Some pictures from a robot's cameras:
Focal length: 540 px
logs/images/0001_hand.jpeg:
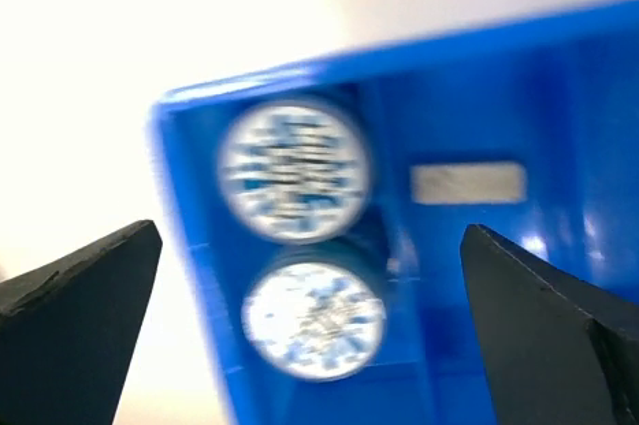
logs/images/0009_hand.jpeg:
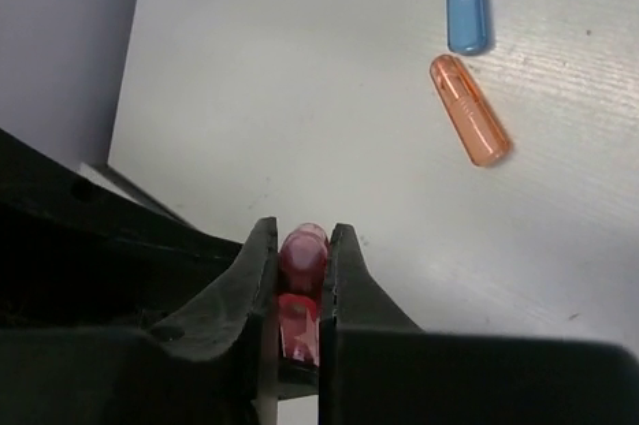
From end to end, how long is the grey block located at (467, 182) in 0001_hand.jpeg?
Somewhere around 58 mm.

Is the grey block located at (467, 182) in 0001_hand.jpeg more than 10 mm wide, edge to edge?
Yes

